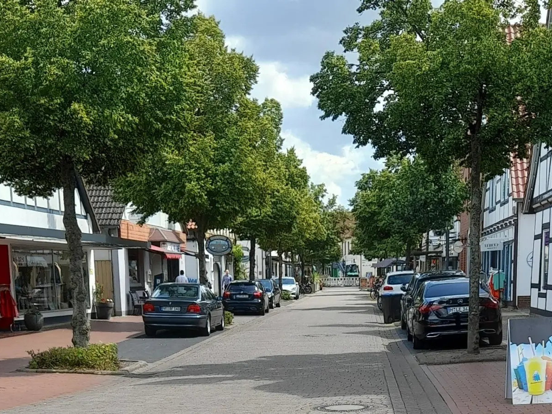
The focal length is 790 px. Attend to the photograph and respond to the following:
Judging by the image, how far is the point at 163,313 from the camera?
21.6 meters

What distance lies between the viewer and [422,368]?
14.1m

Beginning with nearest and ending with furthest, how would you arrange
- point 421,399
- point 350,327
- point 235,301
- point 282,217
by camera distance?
point 421,399, point 350,327, point 235,301, point 282,217

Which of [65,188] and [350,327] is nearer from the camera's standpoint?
[65,188]

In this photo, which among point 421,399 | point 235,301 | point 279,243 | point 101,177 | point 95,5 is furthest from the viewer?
point 279,243

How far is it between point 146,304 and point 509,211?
19757 mm

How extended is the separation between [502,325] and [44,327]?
1444 centimetres

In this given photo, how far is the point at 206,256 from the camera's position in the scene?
5115 centimetres

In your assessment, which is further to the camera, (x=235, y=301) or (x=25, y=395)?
(x=235, y=301)

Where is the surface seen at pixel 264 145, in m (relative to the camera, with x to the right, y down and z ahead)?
(-0.40, -2.16, 27.94)

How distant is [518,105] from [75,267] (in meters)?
8.69

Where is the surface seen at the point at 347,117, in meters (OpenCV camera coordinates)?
(1.66, -2.07, 18.49)

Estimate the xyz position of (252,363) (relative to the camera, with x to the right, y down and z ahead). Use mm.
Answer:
(-462, 3044, 15454)

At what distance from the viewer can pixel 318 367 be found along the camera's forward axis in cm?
1453

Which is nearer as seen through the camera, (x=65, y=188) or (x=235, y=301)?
(x=65, y=188)

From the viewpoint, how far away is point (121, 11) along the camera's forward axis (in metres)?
13.5

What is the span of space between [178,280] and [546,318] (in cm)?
2116

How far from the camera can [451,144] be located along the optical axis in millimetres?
14668

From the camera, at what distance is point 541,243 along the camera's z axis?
87.7 ft

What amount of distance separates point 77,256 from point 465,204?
35.5 metres

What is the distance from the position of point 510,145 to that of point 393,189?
27.9m

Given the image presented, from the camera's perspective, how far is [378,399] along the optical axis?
10.7 metres

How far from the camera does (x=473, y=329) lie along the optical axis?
14867 mm
